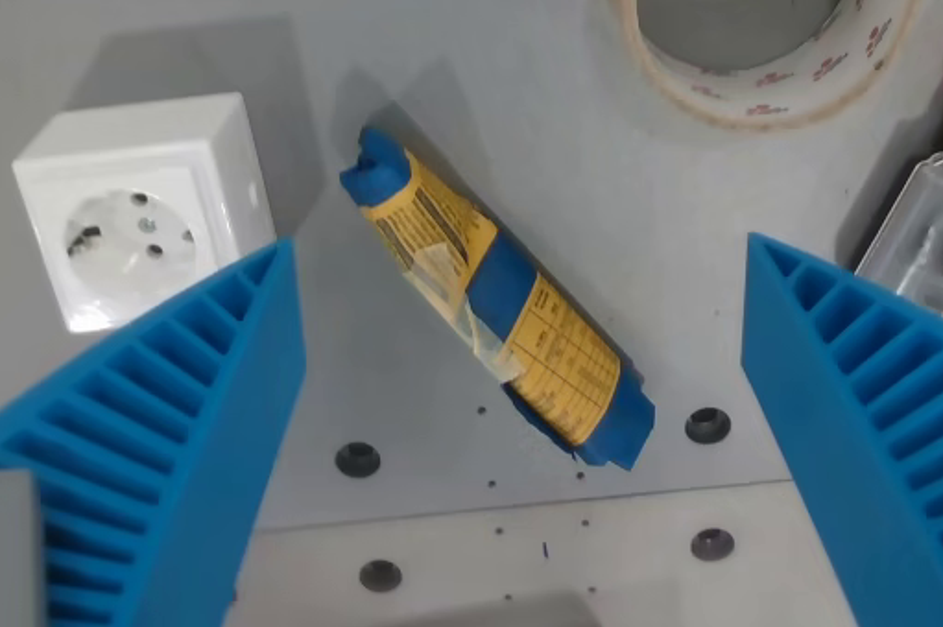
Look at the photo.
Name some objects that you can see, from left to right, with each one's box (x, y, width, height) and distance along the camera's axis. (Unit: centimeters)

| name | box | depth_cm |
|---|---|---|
| white power socket | [13, 94, 262, 238] | 35.9 |
| blue and yellow package | [340, 127, 315, 341] | 39.4 |

